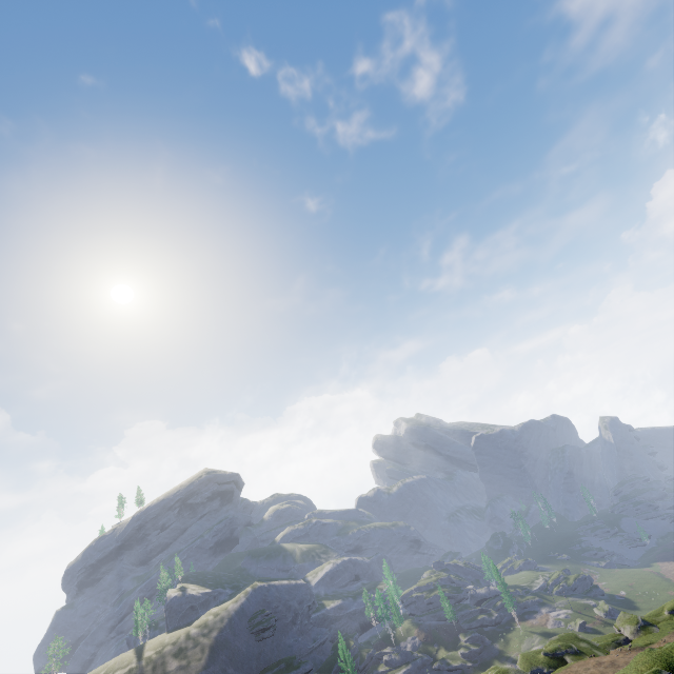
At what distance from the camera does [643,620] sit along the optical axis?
46250mm

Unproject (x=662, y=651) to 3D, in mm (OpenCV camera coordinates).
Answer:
(22684, 21877, 23453)

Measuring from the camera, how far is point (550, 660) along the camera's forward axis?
41875 mm

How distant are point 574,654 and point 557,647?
176 cm

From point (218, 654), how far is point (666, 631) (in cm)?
8566

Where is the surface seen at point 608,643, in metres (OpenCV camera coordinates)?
(35.15, 39.80, 43.69)

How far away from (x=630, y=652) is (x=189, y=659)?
8452 centimetres

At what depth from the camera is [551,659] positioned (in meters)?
42.0

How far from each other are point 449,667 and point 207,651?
56.3 meters

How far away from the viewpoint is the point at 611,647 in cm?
4325

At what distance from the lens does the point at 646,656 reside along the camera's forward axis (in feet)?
77.8

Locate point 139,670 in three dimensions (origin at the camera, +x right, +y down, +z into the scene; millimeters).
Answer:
(-43286, 73067, 73875)

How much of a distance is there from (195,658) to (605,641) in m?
81.1

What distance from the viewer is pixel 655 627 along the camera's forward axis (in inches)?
1769

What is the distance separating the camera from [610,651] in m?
42.6

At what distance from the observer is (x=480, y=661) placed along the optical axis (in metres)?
79.4

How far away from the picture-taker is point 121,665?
7600 cm
